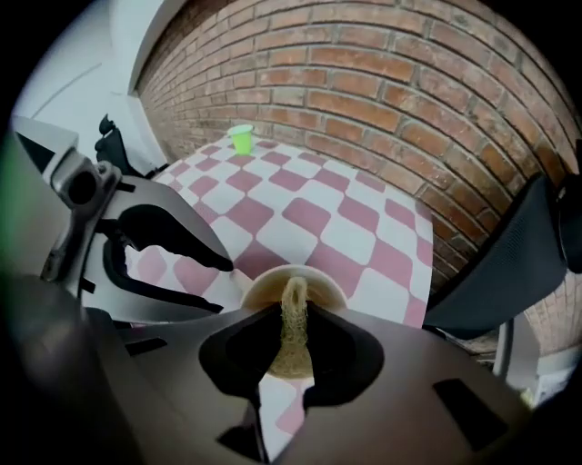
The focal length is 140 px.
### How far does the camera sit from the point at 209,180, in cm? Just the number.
32.4

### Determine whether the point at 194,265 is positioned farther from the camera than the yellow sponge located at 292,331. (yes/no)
Yes

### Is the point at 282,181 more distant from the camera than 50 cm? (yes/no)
No

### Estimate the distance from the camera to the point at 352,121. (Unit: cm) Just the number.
27.3

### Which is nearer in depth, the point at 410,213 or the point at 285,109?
point at 410,213

